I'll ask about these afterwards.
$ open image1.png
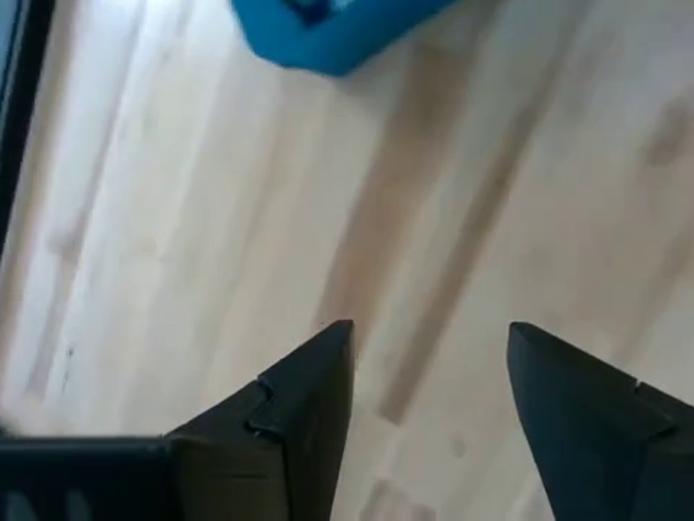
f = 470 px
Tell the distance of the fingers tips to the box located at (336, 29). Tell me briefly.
The box located at (336, 29) lies roughly 19.2 cm from the fingertips.

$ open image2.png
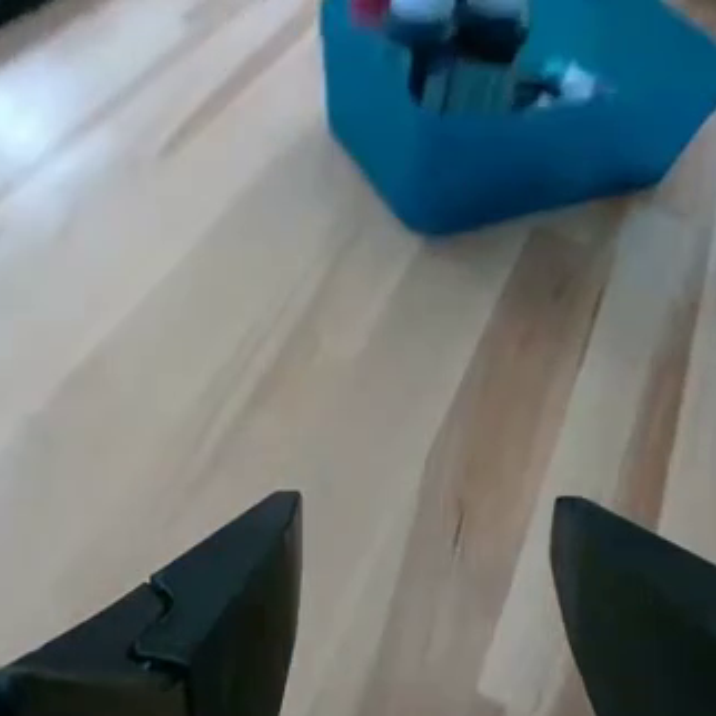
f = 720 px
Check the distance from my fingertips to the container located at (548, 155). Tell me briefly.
From the fingertips, the distance to the container located at (548, 155) comes to 26.4 cm.

